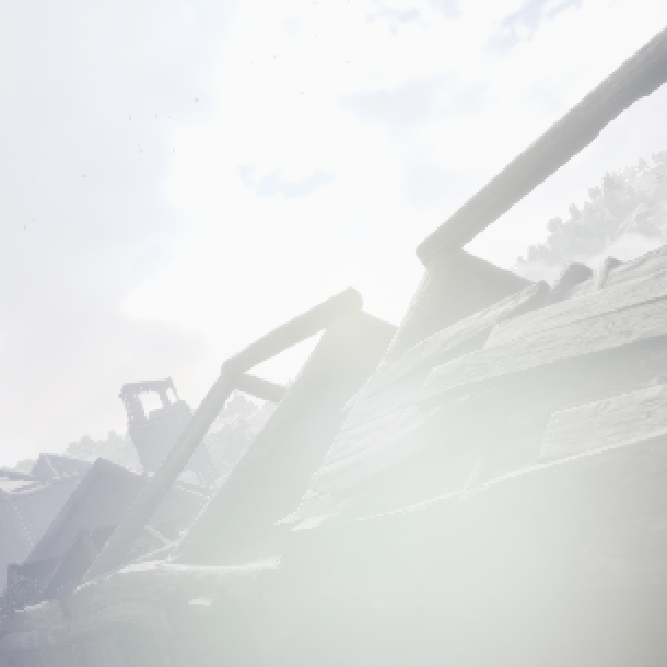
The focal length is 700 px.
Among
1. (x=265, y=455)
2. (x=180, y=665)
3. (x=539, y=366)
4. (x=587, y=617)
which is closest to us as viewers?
(x=587, y=617)

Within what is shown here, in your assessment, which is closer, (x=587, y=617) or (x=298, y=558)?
(x=587, y=617)

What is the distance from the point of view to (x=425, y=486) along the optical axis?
5.46 metres

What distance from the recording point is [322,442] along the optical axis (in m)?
11.0

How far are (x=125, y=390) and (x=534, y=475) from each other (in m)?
45.2

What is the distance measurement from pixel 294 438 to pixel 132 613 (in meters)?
3.30

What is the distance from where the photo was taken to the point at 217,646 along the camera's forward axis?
8432 mm

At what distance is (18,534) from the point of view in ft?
131

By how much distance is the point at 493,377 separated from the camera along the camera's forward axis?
5.48m

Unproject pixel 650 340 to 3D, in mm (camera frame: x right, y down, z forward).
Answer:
(2094, 57, 4501)

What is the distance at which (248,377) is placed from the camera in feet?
52.6

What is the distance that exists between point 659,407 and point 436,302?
5.53 m

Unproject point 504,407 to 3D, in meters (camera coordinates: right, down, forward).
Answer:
(1.32, 0.59, 5.30)

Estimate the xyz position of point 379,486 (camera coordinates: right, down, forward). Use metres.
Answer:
(0.41, 1.36, 6.07)

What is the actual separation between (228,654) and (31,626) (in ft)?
25.2

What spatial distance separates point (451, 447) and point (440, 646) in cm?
151

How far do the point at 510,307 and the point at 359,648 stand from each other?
10.9 feet

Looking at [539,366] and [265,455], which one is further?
[265,455]

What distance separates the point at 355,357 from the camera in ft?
39.2

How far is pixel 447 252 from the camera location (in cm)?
1012

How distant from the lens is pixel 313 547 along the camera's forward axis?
6.21 meters

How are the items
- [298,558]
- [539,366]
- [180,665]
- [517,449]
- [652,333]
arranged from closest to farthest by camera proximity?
[652,333], [517,449], [539,366], [298,558], [180,665]

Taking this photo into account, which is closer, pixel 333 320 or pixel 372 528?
pixel 372 528
